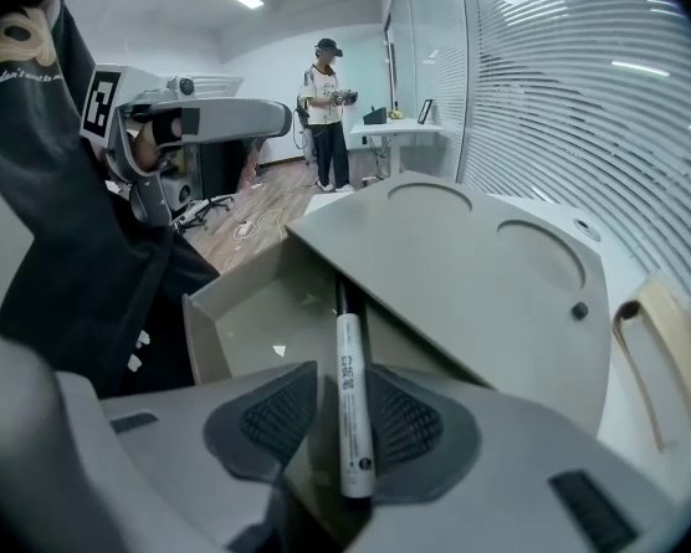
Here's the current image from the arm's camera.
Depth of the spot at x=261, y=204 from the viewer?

approximately 76.1 inches

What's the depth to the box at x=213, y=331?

approximately 5.4 inches

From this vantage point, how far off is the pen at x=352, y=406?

approximately 4.0 inches

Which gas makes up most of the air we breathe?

Nitrogen

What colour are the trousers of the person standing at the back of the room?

The trousers are black or very dark.

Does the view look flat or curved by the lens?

Curved, like a wide-angle lens

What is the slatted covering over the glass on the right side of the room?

Window blinds

